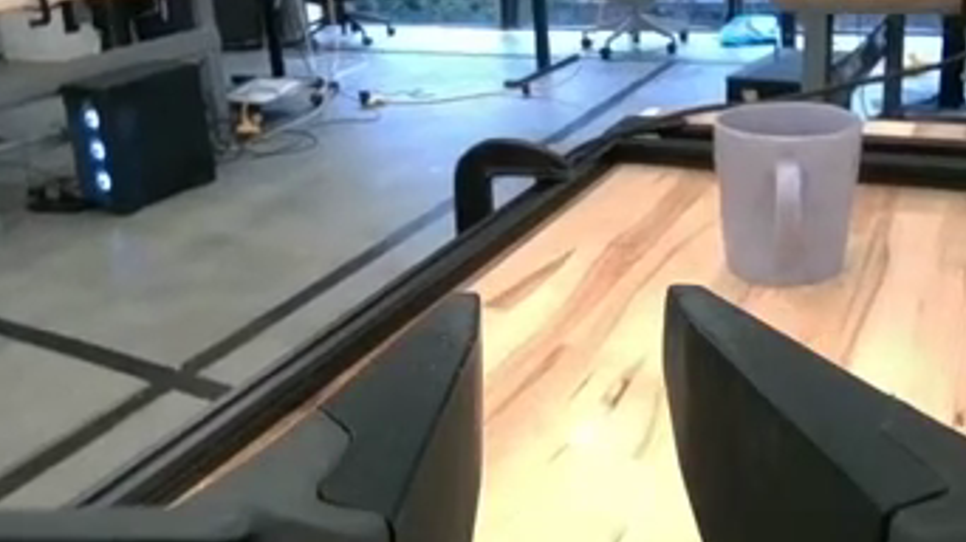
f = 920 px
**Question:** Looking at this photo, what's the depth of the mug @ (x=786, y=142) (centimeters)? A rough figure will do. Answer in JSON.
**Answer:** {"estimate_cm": 55}

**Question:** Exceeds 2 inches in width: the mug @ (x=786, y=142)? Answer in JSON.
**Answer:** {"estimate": true}

